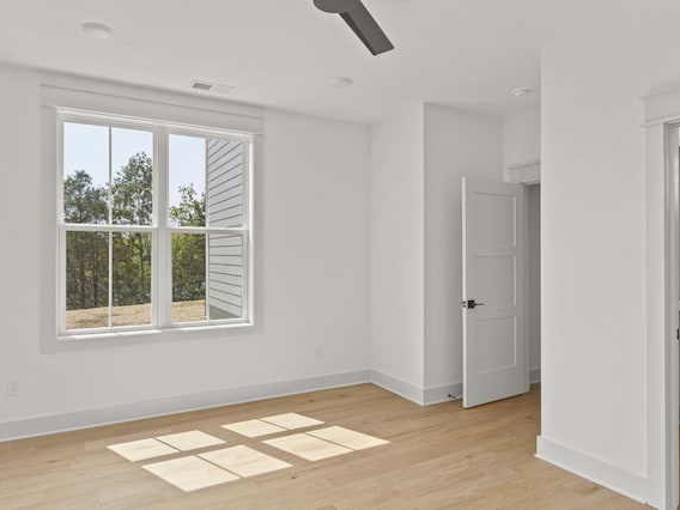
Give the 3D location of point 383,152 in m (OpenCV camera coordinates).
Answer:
(0.43, -1.02, 4.65)

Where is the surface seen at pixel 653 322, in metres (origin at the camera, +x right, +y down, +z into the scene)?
(1.61, 0.35, 2.45)

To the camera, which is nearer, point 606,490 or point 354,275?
point 606,490

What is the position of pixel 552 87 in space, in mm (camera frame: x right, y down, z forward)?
(1332, -1049, 2965)

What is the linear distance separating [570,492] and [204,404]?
2772 mm

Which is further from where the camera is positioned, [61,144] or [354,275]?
[354,275]

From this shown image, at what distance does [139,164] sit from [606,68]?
3.37m

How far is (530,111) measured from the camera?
4.33 metres

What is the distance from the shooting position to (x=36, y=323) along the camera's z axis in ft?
10.9

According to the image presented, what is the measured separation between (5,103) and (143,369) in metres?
2.20

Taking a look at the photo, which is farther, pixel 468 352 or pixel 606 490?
pixel 468 352

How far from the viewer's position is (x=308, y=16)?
8.55 feet

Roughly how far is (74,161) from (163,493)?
2537mm

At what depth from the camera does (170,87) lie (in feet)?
12.1

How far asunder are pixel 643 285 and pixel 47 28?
365cm

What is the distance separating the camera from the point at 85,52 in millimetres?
3009

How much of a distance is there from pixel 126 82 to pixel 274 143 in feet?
4.36

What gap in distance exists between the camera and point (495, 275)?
421 cm

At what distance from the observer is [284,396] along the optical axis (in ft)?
14.1

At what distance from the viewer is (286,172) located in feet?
14.4

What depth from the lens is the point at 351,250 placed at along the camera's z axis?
4745 millimetres

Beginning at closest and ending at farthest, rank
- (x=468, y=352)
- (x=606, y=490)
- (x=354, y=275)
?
1. (x=606, y=490)
2. (x=468, y=352)
3. (x=354, y=275)

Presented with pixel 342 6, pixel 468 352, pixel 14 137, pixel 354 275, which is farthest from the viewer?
pixel 354 275
